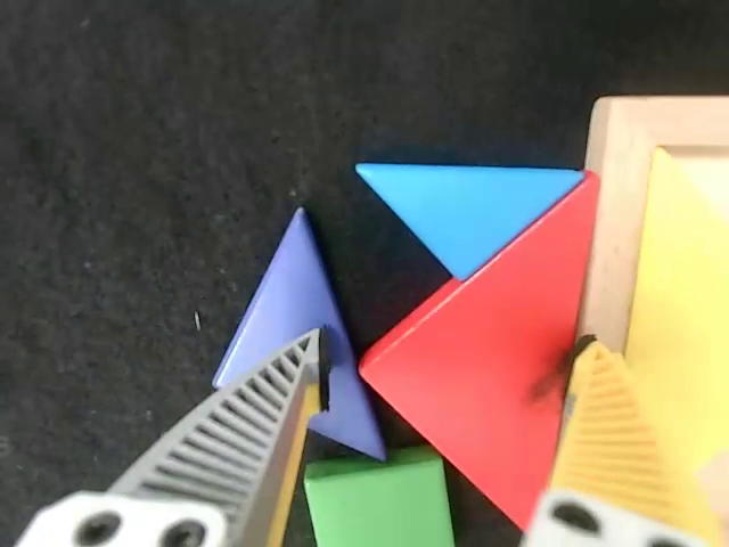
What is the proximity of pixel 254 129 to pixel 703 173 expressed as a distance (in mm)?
95

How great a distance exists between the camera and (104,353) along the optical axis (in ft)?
0.42

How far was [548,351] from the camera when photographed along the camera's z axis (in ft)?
0.39

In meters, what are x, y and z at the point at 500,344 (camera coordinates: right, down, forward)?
(0.034, 0.018, 0.118)

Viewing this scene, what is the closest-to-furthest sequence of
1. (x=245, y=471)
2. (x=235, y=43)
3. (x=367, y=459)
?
(x=245, y=471), (x=235, y=43), (x=367, y=459)

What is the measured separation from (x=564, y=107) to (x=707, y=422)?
0.09 meters

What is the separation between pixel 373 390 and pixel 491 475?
0.04 meters

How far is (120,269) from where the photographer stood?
4.75 inches

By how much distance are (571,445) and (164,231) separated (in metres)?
0.09

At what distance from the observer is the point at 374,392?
0.13m

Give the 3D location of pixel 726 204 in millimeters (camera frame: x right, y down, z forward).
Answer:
(80, -13, 111)

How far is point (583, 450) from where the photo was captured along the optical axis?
8.7 centimetres

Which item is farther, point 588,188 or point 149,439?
point 149,439

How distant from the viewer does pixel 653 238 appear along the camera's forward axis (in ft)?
0.37

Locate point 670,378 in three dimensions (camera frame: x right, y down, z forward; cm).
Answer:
(7.6, 2.7, 12.4)

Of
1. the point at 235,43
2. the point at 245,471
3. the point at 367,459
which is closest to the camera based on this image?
the point at 245,471

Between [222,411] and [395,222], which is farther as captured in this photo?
[395,222]

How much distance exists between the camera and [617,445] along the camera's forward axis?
0.09 m

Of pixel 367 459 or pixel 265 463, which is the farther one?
pixel 367 459

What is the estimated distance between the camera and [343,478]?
0.13 metres

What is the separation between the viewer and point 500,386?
0.396 feet
